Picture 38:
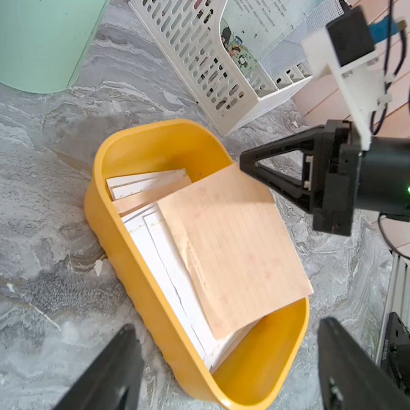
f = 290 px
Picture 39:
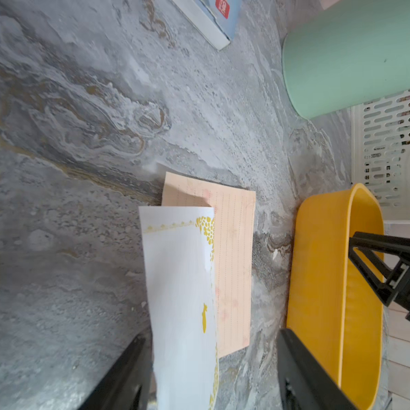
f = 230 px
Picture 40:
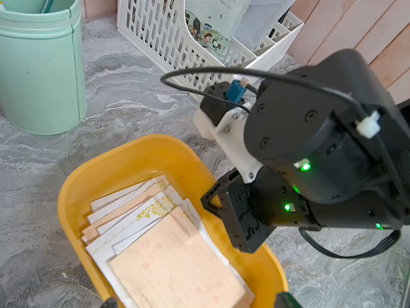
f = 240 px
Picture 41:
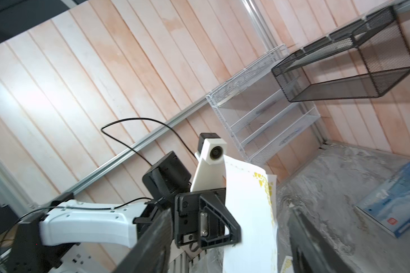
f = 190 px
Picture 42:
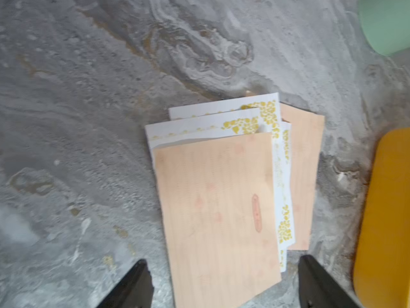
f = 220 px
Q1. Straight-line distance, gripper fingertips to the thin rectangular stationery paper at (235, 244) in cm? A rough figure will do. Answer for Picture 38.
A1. I estimate 18 cm.

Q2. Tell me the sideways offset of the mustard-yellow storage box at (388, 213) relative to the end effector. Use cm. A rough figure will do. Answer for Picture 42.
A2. It's 19 cm to the right.

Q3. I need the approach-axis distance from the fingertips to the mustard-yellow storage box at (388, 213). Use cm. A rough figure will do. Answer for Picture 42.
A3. About 12 cm along the axis.

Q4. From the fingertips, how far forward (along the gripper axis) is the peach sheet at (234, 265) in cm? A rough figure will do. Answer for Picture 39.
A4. 10 cm ahead.

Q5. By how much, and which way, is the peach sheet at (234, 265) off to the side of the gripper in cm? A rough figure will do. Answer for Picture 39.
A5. Looks like 2 cm to the right.

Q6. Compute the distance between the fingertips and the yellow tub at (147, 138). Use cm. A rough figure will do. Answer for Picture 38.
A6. I'd put it at 21 cm.

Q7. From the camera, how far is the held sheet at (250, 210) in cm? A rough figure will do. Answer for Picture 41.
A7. 20 cm or so.

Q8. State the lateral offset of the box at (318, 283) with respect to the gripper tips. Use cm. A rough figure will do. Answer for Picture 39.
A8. That's 11 cm to the right.

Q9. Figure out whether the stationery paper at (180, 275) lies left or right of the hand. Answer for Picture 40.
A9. I'm going with left.

